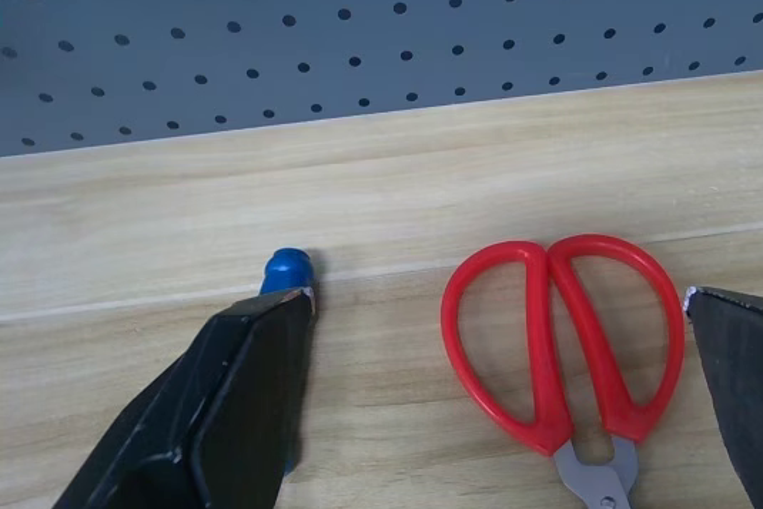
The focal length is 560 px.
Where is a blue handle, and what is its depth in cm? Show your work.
Pixel: (290, 270)
Endpoints: (265, 272), (311, 264)
Size in pixels = √((311 - 265)² + (272 - 264)²) = 47 px
Actual size ≈ 1.8 cm
Depth = focal length × actual size / size in pixels = 560 × 1.8 / 47 = 21.4 cm
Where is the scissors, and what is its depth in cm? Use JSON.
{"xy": [603, 486], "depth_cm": 17.6}
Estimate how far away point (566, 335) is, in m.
0.21
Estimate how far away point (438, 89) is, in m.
0.27
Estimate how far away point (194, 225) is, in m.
0.25
